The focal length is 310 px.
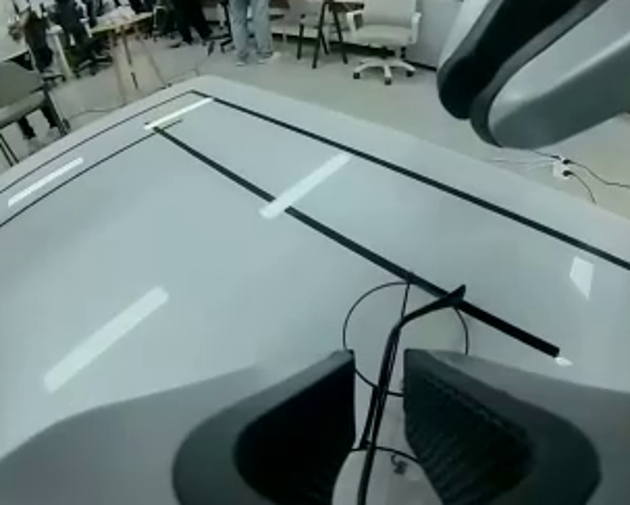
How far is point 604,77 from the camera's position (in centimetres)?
4.9

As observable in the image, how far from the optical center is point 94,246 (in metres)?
0.198

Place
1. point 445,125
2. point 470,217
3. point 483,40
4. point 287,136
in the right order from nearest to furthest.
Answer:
point 483,40
point 470,217
point 287,136
point 445,125

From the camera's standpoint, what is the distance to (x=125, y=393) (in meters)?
0.134

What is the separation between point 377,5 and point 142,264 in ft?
9.650

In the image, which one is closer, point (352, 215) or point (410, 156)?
point (352, 215)

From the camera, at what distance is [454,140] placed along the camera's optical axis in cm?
171.2

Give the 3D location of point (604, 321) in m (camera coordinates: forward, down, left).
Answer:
(0.118, 0.042, -0.142)

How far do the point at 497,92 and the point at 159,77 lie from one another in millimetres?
3654

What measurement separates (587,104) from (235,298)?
163 millimetres

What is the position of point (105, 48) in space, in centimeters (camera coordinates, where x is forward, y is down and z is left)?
(384.2, -291.1, 337.6)

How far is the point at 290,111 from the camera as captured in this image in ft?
0.945

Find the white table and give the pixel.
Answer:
(136, 277)

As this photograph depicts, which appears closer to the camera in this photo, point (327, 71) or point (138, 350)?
point (138, 350)

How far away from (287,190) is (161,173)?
11.3cm

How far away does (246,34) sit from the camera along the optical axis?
275.6cm

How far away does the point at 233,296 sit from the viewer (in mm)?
163

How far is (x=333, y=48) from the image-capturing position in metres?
3.059

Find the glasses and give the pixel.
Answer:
(379,404)
